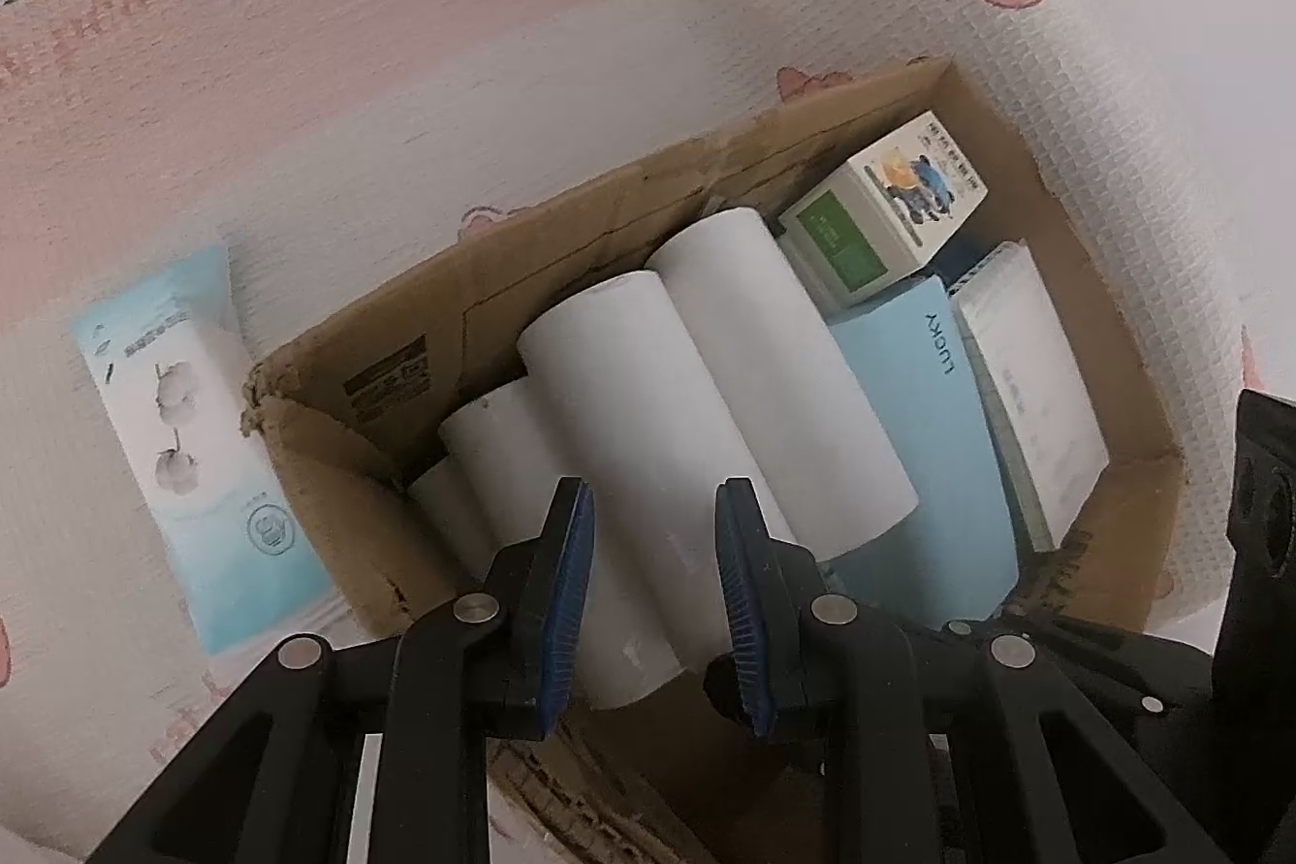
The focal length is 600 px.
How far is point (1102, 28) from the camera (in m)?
0.21
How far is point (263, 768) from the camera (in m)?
0.04
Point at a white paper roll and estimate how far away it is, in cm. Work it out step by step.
Location: (801, 409)
Opposite edges: (699, 222), (870, 541)
Apparent size = √((870 − 699)² + (541 − 222)²) = 362 px
Actual size ≈ 10.8 cm
Depth = focal length × actual size / apparent size = 600 × 10.8 / 362 = 17.9 cm
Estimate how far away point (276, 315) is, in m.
0.27
